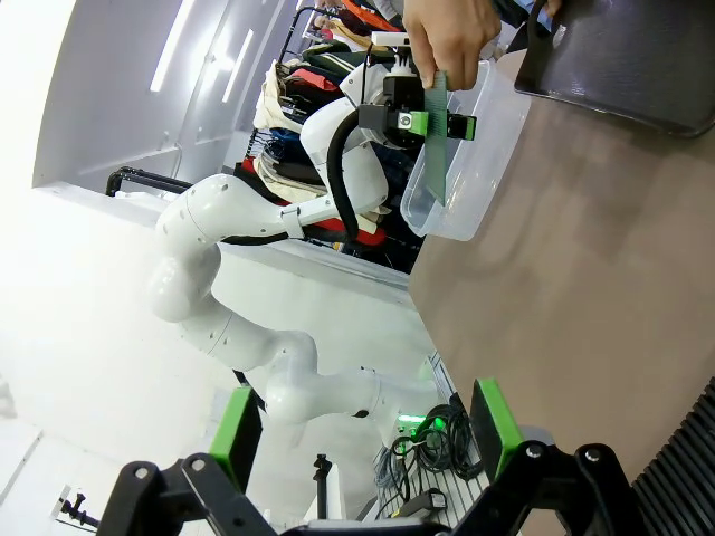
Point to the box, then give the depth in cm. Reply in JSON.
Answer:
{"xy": [475, 180], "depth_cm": 64.2}

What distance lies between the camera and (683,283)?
0.269m

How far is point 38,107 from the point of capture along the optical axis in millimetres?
1458

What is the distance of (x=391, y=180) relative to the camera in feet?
6.190

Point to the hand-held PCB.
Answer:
(436, 146)

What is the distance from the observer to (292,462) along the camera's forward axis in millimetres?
2340

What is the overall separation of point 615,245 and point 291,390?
0.657 metres

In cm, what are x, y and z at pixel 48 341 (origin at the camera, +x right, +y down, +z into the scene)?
(-191.9, 39.8, 195.7)

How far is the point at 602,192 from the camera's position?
40.6 centimetres

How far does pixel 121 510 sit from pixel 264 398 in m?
0.806

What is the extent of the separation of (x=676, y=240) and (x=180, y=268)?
2.229 feet

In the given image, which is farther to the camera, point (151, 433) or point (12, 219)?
point (151, 433)

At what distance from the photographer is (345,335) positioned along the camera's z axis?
2035mm

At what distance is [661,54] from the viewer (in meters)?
0.315

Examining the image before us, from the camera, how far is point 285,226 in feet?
2.022

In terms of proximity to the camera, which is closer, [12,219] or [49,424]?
[12,219]

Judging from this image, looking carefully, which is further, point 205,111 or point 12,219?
point 205,111

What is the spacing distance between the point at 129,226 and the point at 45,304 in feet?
2.749

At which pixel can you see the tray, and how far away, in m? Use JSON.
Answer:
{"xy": [626, 78], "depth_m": 0.378}

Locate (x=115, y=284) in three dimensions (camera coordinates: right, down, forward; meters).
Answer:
(-1.272, 0.038, 1.854)
